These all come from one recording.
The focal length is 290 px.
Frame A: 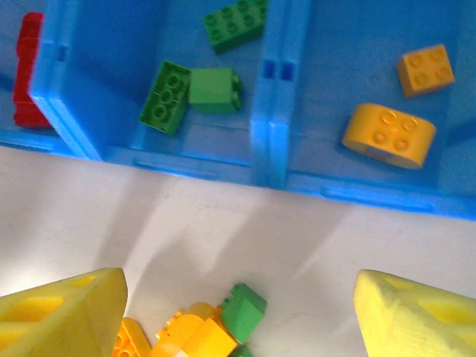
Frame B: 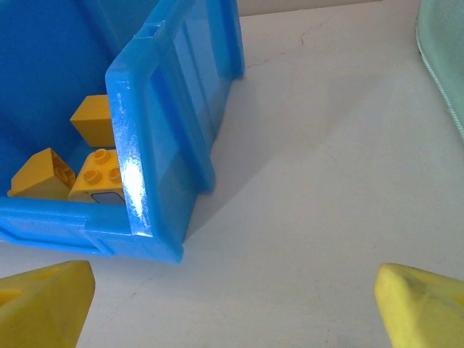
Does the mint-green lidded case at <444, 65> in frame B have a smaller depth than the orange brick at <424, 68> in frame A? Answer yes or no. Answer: yes
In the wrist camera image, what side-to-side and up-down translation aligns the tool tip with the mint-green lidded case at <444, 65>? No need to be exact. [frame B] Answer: right: 15 cm and up: 5 cm
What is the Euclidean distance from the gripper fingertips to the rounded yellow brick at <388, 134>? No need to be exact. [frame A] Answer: ~18 cm
